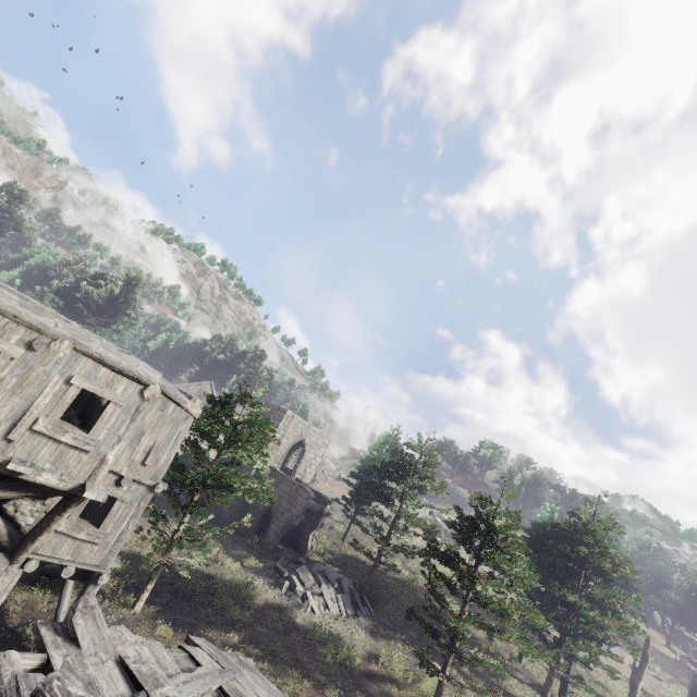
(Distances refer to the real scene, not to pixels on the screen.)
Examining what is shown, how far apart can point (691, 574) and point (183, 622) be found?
7543 cm

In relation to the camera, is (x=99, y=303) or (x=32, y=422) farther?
(x=99, y=303)

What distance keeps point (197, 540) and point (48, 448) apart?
326 inches

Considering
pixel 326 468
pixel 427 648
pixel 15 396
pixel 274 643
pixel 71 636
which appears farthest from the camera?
pixel 326 468

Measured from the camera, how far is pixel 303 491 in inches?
968

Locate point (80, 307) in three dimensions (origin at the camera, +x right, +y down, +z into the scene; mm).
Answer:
(-32618, -4962, 42344)

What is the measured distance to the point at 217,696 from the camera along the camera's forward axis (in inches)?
232

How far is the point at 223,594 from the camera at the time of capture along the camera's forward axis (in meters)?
17.2

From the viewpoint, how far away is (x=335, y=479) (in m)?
69.1

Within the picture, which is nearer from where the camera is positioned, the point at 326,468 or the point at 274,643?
the point at 274,643

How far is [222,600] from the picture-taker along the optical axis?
16.4 m

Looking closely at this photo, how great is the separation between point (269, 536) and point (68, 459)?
19.0 meters

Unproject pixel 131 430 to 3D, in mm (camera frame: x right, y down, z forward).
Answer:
(-5713, 2162, 9164)

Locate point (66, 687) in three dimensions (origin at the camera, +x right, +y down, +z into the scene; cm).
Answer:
(-326, 393, 404)

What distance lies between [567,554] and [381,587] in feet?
40.8

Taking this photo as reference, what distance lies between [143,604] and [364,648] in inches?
410

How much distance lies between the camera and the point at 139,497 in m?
11.4

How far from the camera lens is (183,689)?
555cm

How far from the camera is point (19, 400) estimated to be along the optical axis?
7.74 metres

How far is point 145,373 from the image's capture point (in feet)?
30.7

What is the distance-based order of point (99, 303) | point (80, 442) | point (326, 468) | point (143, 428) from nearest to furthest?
point (80, 442) < point (143, 428) < point (99, 303) < point (326, 468)

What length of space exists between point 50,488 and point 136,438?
9.85 feet
